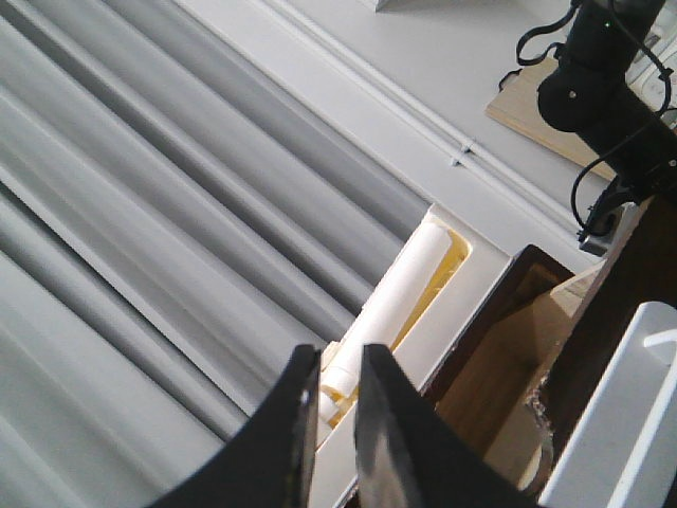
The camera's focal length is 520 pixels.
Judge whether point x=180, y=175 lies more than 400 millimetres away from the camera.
Yes

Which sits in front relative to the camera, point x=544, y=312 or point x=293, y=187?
Point x=544, y=312

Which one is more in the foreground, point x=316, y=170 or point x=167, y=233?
Point x=167, y=233

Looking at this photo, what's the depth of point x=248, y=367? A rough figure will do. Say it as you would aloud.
Eight hundred sixty-six millimetres

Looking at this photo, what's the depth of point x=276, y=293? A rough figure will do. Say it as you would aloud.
Nine hundred thirty-five millimetres

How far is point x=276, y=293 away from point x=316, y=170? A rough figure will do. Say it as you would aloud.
Two hundred ninety millimetres

